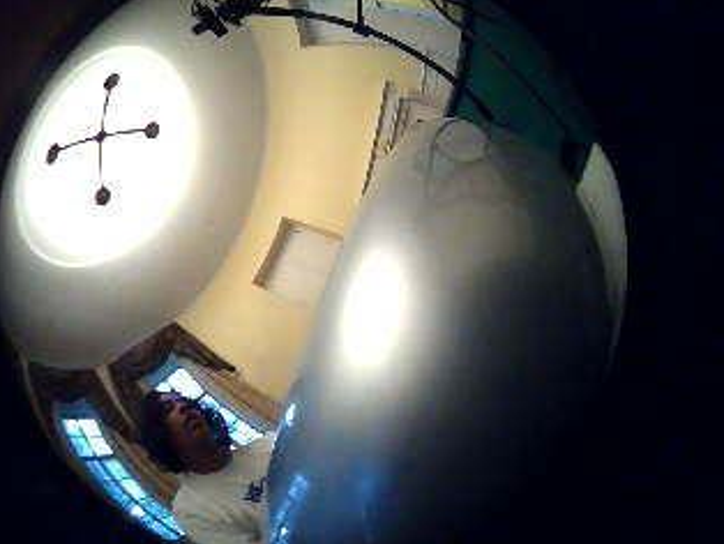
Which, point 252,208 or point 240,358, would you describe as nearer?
point 240,358

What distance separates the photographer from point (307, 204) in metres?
3.105

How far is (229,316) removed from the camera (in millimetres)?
2443

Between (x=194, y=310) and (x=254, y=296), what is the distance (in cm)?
120.8

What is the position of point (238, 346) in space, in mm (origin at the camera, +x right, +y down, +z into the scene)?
(-1843, 1228, 2224)

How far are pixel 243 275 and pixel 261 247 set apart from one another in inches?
26.14

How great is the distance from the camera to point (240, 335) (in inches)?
92.23

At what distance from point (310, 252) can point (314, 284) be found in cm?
66.9

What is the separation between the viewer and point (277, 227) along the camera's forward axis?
10.395ft

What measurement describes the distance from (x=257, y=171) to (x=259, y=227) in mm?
1212

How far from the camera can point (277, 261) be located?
3.268 metres

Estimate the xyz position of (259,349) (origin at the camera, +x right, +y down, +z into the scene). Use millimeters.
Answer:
(-1513, 1238, 2325)

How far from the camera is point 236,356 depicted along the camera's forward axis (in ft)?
6.984

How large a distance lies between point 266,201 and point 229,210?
2.587ft

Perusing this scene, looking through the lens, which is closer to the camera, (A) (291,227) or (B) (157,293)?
(B) (157,293)

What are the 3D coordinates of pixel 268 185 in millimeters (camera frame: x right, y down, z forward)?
(-1849, -1797, 3056)

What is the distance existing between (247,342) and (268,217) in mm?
2416

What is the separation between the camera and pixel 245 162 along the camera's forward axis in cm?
256.3

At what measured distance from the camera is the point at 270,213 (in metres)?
3.151

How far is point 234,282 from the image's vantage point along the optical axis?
2803mm
